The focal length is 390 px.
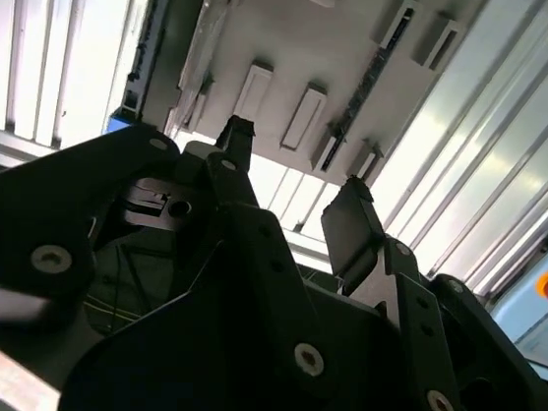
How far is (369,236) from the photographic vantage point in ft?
0.41

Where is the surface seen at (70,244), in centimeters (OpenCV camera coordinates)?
(-3.4, 0.7, 6.5)

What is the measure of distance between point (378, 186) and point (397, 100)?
0.09 meters

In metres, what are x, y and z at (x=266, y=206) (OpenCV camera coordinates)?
(-0.008, 0.001, 0.381)

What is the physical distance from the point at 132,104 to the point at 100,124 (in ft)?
0.63

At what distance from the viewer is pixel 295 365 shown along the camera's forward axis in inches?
2.41

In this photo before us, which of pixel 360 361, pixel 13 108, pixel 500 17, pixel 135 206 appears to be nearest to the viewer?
pixel 360 361

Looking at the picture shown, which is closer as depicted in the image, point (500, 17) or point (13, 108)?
point (500, 17)

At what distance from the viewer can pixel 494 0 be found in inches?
11.14

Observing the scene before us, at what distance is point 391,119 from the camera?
12.81 inches

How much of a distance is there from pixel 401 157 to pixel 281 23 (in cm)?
15.9

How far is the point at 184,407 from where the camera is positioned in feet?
0.19

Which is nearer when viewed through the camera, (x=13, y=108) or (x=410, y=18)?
(x=410, y=18)

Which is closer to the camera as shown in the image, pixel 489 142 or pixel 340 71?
pixel 340 71

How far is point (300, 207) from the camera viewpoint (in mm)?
382

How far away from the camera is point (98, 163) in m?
0.09

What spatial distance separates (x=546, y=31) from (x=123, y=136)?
1.107 ft

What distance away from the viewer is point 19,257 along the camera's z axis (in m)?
0.06

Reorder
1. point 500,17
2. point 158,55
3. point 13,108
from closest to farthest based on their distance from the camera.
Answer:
point 158,55 → point 500,17 → point 13,108

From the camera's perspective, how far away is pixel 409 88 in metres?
0.31

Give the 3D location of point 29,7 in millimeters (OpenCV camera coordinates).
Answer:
(-185, -150, 284)

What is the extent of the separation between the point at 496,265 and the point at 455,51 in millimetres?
238

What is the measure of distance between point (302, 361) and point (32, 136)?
1.193 ft
